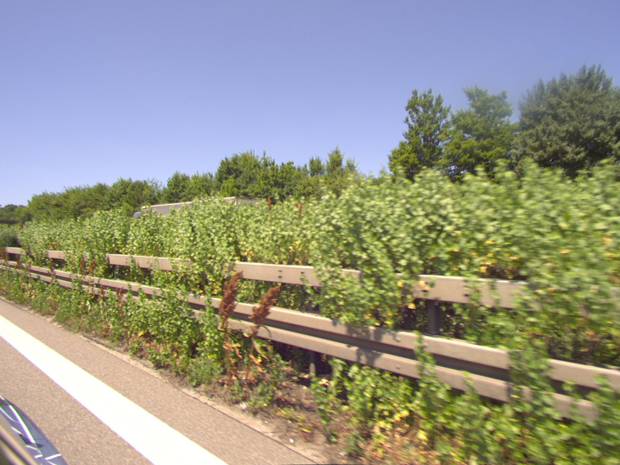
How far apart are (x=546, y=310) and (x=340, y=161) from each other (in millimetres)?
36483

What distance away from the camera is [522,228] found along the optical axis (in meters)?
2.41

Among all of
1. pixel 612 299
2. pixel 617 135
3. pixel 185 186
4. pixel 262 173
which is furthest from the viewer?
pixel 185 186

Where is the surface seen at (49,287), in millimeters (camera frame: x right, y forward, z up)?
(-6459, 9934, -1328)

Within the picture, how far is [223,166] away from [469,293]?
156 feet

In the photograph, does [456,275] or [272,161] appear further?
[272,161]

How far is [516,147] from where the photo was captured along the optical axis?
25.5 m

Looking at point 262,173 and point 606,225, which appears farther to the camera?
point 262,173

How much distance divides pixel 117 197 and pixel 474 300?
76084 mm

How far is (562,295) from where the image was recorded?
6.73 ft

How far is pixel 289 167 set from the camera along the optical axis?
42.7m

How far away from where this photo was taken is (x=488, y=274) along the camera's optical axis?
2.70 m

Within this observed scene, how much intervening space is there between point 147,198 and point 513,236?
6595 cm

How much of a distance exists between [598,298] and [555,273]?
0.42 m

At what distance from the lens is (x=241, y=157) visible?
51476 millimetres

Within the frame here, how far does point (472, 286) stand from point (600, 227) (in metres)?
0.83

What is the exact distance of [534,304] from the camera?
237 centimetres

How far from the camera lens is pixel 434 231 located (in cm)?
287

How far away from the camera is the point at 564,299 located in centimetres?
203

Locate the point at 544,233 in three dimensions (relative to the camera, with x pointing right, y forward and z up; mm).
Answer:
(1429, 2291, -4)

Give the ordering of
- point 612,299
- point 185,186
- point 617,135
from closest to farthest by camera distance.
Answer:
1. point 612,299
2. point 617,135
3. point 185,186

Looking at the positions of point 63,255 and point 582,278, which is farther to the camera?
point 63,255

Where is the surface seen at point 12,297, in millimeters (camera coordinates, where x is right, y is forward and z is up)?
(-7086, 9576, -1516)
